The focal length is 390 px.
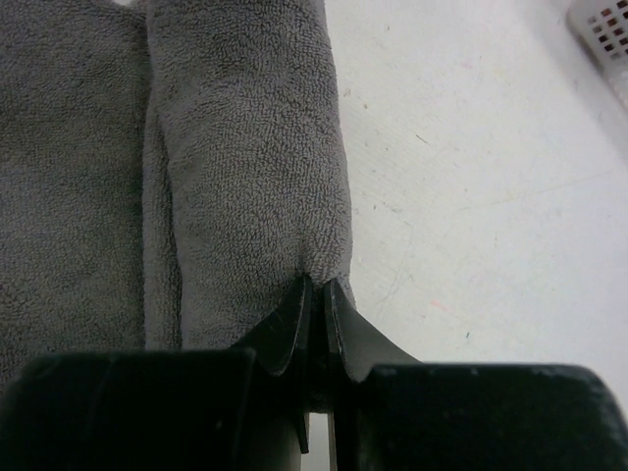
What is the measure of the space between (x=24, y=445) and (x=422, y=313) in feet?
0.806

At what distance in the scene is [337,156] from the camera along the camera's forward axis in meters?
0.163

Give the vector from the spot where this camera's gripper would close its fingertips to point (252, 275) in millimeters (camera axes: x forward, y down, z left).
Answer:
(-2, -5, 25)

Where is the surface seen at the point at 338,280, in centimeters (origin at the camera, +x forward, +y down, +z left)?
(14.2, 1.4, -0.6)

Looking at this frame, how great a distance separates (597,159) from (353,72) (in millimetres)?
263

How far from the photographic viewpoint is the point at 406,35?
0.277 m

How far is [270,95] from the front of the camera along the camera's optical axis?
0.162 metres

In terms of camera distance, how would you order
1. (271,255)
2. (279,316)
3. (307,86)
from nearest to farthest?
(279,316)
(271,255)
(307,86)

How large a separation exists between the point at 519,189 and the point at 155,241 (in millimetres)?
274

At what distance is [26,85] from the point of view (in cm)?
17.1

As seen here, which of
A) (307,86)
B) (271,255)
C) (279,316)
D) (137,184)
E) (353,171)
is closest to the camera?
(279,316)

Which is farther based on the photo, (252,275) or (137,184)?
(137,184)

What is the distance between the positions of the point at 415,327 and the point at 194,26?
0.687ft

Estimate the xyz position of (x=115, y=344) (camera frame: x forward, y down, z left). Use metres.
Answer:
(0.180, 0.049, 0.097)

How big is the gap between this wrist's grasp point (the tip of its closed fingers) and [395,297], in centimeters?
11.2

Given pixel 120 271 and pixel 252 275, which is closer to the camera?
pixel 252 275

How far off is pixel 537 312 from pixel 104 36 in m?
0.337

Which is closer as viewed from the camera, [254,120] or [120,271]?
[254,120]

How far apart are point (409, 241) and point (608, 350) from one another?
230mm

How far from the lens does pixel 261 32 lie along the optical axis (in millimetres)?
166

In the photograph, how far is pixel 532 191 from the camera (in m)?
0.316

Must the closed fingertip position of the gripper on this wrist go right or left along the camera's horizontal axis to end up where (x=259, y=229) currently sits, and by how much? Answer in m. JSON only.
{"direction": "left", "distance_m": 0.022}

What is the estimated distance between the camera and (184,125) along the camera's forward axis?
167 millimetres

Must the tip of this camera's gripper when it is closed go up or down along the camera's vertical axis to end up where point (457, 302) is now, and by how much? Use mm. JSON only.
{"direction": "down", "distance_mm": 25}

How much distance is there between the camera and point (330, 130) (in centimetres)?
16.6

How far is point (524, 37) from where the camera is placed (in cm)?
33.4

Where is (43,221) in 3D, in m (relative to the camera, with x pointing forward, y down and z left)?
(0.172, -0.009, 0.126)
